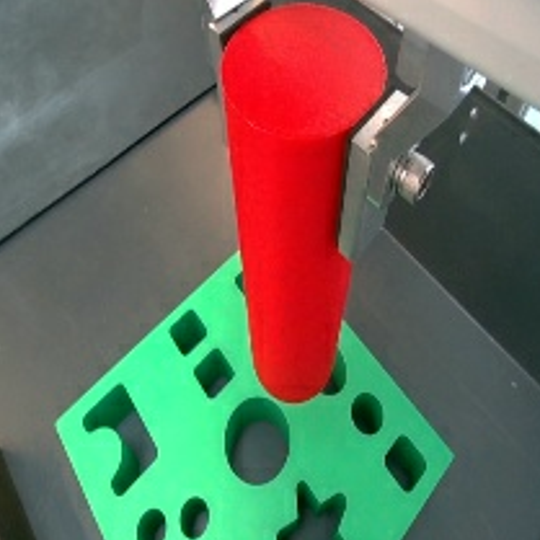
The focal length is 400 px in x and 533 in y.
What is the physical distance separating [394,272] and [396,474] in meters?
0.163

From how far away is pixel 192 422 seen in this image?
1.082 feet

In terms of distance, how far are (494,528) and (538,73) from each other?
0.364 metres

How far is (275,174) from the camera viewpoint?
118mm

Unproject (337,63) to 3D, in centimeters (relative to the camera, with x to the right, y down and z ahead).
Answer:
(2.0, -4.7, 12.1)

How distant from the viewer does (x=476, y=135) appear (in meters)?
0.334

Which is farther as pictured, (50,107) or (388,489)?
(50,107)

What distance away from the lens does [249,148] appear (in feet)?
0.384

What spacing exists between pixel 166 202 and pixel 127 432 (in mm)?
211

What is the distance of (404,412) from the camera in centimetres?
33.1

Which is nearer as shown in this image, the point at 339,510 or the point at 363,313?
the point at 339,510

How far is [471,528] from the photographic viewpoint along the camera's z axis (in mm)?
338

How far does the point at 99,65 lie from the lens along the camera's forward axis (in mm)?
504

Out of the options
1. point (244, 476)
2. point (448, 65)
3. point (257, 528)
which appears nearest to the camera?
point (448, 65)

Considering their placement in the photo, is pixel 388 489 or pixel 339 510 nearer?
pixel 388 489

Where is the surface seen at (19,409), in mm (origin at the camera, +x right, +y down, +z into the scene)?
(-241, 101, 390)

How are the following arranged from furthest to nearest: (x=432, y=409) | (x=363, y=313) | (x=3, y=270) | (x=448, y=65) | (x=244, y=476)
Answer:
(x=3, y=270)
(x=363, y=313)
(x=432, y=409)
(x=244, y=476)
(x=448, y=65)

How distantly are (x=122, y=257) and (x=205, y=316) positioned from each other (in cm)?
14.9

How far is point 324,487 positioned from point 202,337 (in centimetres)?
15.9

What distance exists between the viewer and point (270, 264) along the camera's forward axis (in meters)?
0.147

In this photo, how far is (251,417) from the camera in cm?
36.5

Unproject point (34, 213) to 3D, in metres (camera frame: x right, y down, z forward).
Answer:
(-0.281, -0.051, 0.483)

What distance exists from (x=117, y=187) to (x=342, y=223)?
43.5 centimetres
